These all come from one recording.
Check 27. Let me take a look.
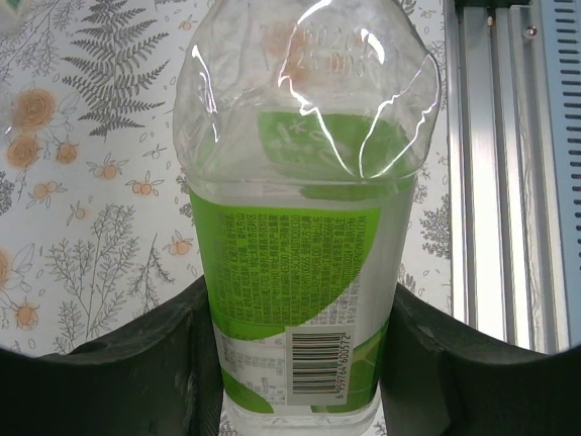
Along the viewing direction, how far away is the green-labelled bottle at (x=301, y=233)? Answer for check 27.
Around 8.0 cm
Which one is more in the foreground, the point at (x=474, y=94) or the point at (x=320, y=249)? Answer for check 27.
The point at (x=320, y=249)
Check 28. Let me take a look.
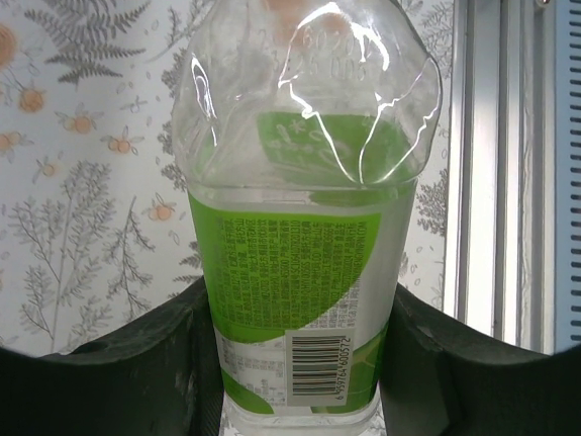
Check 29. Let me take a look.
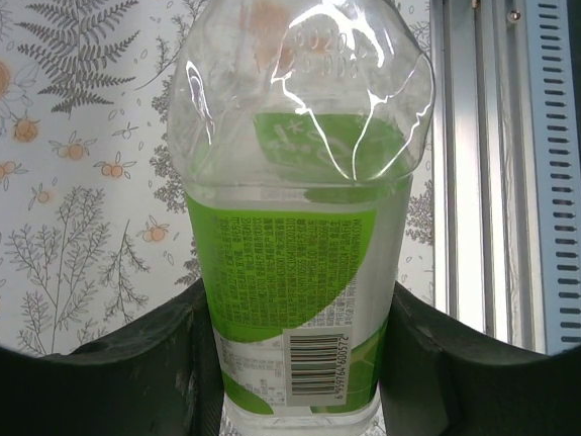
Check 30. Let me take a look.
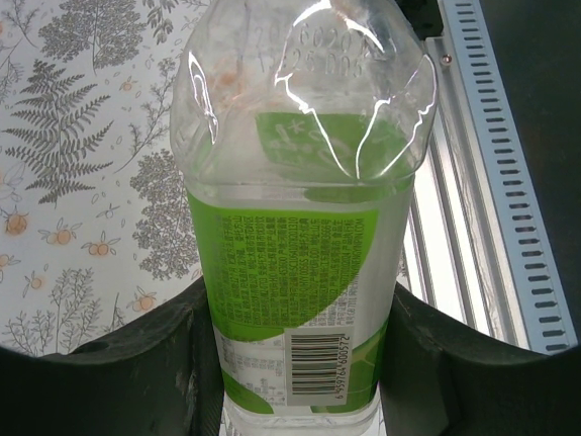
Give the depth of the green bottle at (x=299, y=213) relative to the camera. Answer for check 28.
Around 7.6 cm
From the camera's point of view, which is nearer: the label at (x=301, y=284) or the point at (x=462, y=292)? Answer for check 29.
The label at (x=301, y=284)
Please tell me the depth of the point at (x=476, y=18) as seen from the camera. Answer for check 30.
Around 41.9 cm
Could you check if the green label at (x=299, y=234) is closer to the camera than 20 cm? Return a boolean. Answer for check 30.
True
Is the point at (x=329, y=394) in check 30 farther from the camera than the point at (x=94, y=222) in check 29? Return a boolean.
False
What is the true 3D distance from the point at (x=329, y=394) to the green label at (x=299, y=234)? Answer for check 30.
Around 5.5 cm
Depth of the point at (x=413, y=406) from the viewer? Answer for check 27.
Around 8.4 cm
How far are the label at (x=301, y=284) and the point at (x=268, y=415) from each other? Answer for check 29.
Around 5.2 cm
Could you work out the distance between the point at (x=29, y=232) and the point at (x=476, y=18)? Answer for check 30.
Around 48.6 cm
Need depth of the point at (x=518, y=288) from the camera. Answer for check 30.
Around 32.7 cm
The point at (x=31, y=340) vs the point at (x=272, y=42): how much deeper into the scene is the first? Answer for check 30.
Around 23.1 cm
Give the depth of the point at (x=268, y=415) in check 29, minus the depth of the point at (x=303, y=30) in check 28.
3.6 cm
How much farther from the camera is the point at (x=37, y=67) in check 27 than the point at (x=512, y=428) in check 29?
32.3 cm
